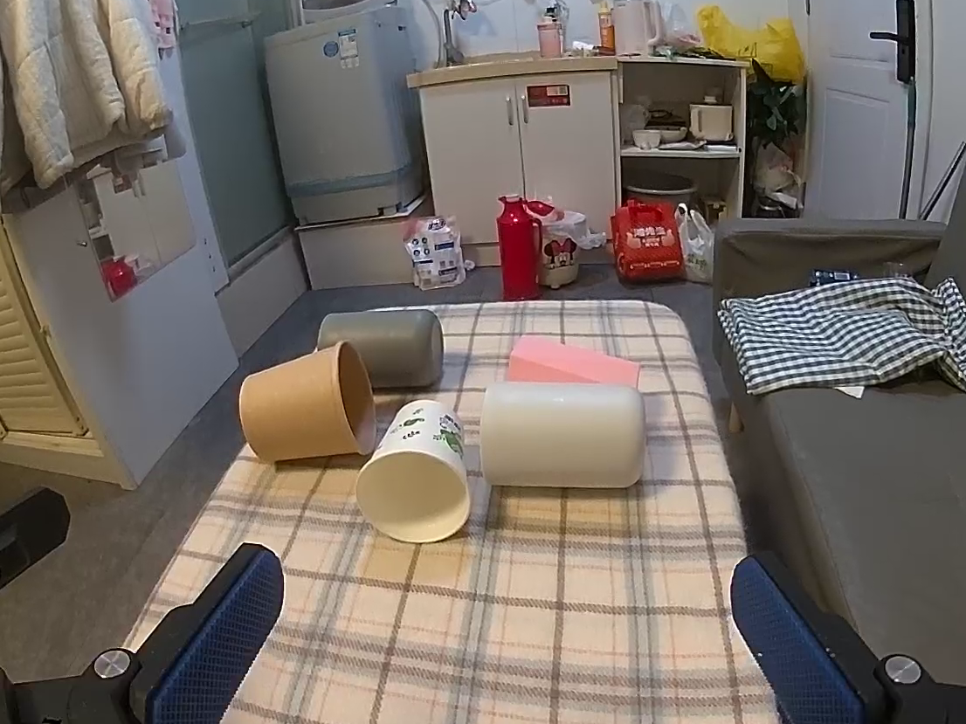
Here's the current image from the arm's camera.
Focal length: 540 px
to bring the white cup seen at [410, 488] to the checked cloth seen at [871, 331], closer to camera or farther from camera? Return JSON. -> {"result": "farther"}
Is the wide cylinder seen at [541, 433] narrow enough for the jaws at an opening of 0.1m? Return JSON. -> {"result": true}
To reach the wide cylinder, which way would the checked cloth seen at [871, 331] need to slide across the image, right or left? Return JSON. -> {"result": "left"}
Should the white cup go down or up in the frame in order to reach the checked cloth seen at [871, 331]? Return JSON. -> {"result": "up"}
